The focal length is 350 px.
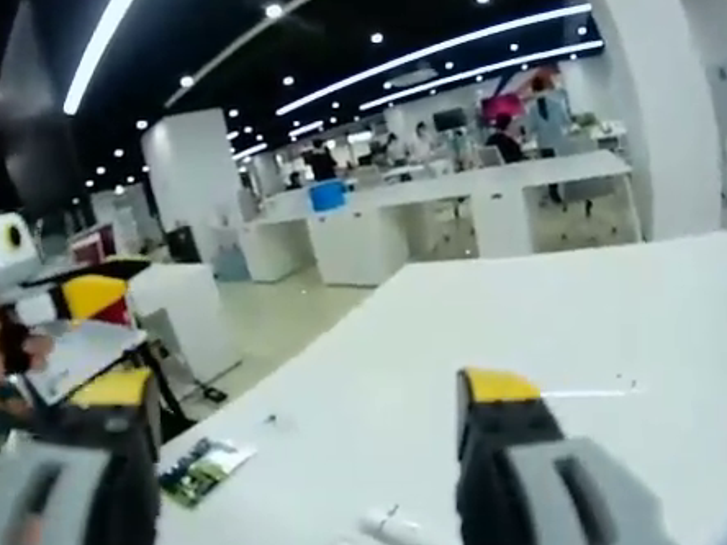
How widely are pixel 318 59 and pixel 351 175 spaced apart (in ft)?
5.906

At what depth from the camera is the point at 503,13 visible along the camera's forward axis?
11.208ft

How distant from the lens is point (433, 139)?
5258 millimetres

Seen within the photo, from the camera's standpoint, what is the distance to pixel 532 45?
4.422m

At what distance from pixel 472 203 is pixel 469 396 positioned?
2.329m

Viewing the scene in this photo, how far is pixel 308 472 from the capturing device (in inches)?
17.31

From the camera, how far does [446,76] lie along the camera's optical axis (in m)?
5.020

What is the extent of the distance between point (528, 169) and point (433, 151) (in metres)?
2.926

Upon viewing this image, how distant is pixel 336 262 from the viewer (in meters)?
3.110

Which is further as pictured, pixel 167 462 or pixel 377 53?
pixel 377 53

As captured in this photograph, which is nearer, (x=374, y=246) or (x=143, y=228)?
(x=374, y=246)

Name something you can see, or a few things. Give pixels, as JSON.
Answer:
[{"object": "table", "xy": [632, 326]}]

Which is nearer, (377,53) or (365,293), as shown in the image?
(365,293)

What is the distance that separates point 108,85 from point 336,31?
280.4 centimetres

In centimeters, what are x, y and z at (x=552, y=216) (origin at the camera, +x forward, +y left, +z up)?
(336.0, -212.9, 53.0)

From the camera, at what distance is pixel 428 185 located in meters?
3.060

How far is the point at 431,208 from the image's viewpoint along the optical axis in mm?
3480

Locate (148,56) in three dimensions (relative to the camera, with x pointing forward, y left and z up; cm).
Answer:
(240.4, 210.9, 214.0)
